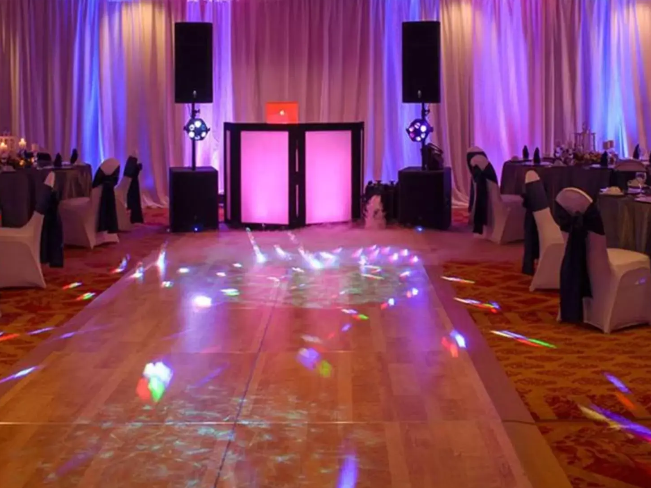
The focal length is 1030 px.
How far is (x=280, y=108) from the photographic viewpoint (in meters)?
12.2

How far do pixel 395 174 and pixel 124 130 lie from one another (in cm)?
365

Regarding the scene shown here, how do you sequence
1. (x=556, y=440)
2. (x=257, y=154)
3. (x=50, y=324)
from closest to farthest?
(x=556, y=440) < (x=50, y=324) < (x=257, y=154)

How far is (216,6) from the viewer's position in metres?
13.4

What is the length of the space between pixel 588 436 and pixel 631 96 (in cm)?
973

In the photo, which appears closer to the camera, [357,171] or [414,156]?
[357,171]

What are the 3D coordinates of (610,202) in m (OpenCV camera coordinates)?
(2.03, -0.30, 7.45)

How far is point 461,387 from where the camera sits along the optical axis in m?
5.42

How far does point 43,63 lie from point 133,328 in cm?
762

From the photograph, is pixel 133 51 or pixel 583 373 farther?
pixel 133 51

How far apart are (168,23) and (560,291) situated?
8.05 meters

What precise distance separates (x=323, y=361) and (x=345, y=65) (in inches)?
322

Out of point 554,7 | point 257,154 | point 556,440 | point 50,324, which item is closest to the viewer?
point 556,440

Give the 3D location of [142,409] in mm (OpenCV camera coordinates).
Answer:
(-890, 802, 5020)

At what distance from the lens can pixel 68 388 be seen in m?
5.34

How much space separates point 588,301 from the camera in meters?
6.79

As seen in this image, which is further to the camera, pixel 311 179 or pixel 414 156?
pixel 414 156

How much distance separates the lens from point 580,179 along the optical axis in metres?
10.2

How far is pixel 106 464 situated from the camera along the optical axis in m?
4.30

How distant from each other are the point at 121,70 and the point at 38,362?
819cm

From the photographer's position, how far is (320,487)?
4.07 meters

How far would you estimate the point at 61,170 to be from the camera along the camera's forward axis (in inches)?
417

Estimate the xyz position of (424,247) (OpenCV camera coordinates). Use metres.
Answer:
(0.97, 0.02, 10.16)
